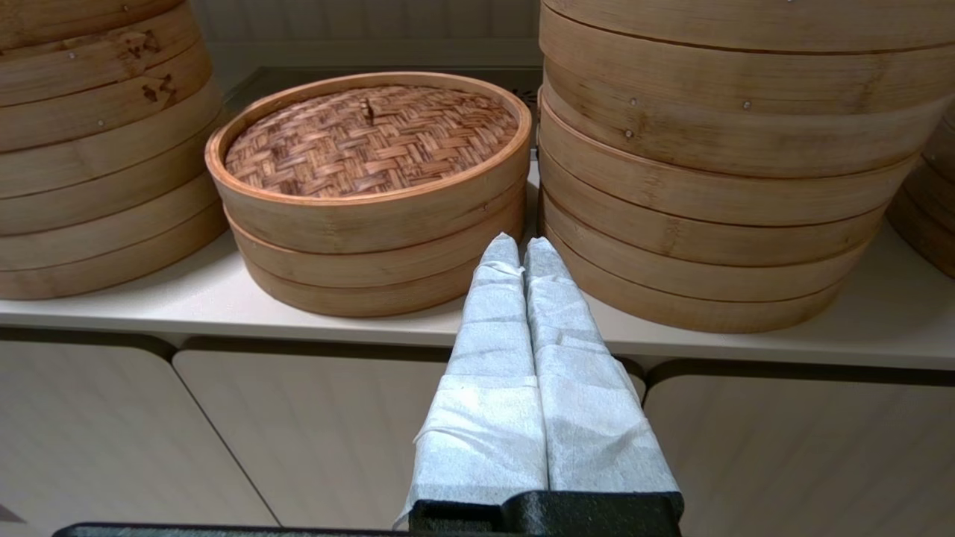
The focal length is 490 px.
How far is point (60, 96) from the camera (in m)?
0.335
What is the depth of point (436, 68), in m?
0.829
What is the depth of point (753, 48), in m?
0.234
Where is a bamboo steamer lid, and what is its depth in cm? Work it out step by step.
Location: (366, 162)
Opposite edges: (215, 177), (528, 148)
Size in the image = √((528 - 215)² + (177 - 148)²) = 314 px
True size ≈ 23.0 cm
Depth = focal length × true size / size in the image = 490 × 23.0 / 314 = 35.9 cm
